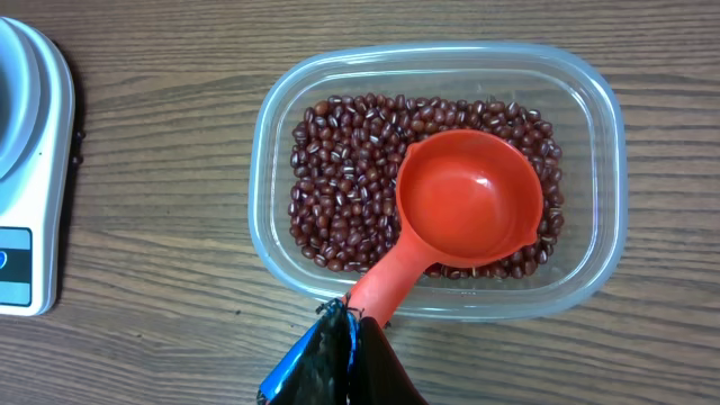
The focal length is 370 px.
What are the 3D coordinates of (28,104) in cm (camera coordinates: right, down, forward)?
(-22.5, -6.6, 24.8)

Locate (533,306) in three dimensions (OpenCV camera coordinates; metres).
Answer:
(0.070, 0.042, 0.144)

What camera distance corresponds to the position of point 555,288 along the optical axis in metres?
0.15

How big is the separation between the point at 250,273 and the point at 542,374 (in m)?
0.18

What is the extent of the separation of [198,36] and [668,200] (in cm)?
32.6

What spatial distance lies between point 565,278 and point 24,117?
0.34 meters

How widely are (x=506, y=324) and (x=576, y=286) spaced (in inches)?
3.04

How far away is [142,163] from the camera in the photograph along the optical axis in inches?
10.54

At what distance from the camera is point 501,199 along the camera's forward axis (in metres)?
0.16

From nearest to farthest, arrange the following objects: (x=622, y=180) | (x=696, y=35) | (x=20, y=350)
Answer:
(x=622, y=180) < (x=696, y=35) < (x=20, y=350)

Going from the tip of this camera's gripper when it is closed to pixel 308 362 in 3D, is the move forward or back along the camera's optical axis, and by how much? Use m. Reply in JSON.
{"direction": "back", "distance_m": 0.028}

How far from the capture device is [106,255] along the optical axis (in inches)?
10.37

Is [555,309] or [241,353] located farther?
[241,353]

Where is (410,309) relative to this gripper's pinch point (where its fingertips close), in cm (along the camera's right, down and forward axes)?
(2.2, 1.1, 5.9)

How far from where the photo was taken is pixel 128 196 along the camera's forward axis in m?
0.27

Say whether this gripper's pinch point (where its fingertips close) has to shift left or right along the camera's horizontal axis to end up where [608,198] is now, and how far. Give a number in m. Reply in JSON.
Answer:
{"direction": "right", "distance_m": 0.099}

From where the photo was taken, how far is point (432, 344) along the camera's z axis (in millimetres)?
215

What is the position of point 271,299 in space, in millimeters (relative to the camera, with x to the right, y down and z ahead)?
(-55, 64, 237)

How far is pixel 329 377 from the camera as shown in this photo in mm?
62

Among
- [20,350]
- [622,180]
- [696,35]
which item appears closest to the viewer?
[622,180]

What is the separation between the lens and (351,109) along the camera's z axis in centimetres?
19.4

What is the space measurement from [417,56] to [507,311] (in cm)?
11.6

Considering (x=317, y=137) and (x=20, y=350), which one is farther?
(x=20, y=350)

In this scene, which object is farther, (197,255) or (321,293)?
(197,255)

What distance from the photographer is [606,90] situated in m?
0.14

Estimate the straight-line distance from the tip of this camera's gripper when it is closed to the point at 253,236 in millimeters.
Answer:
87

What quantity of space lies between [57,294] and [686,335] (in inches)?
15.85
